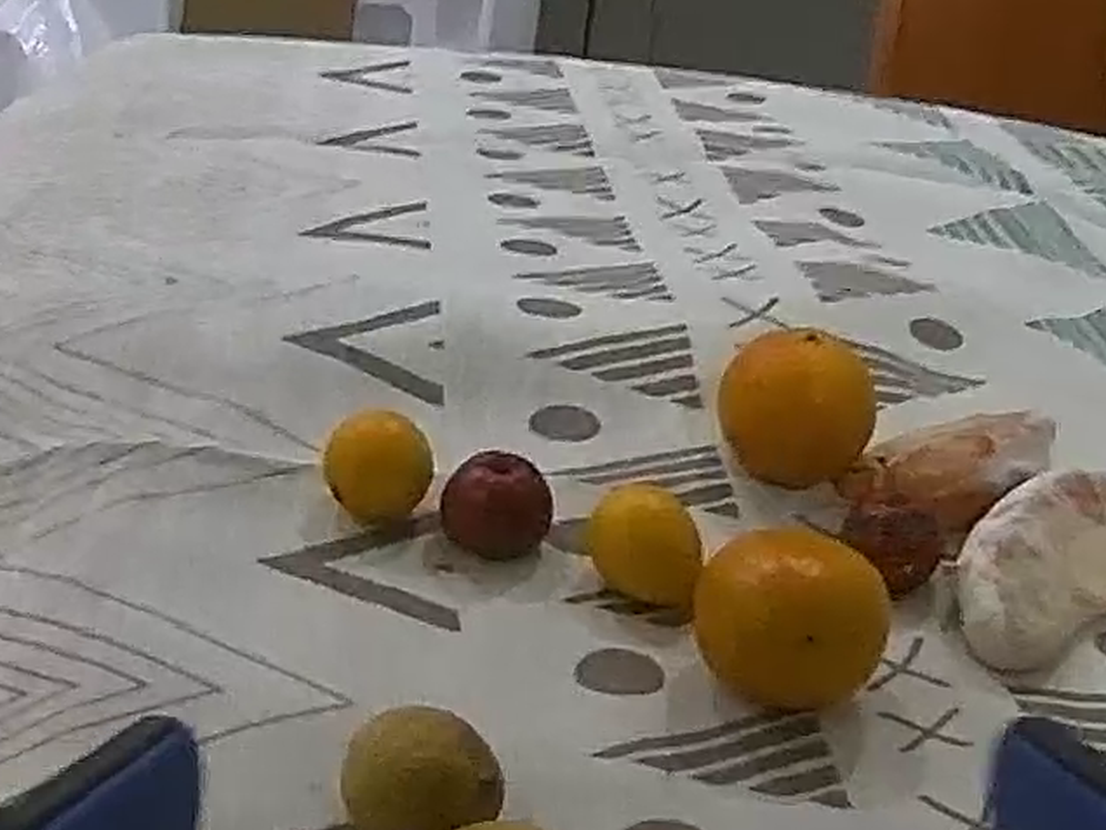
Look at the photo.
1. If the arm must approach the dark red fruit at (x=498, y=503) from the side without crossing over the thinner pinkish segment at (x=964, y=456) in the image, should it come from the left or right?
Left
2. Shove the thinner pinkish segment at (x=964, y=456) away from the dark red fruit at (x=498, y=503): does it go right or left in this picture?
Right
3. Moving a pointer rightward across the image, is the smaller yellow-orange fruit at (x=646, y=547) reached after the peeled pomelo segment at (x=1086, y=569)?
No
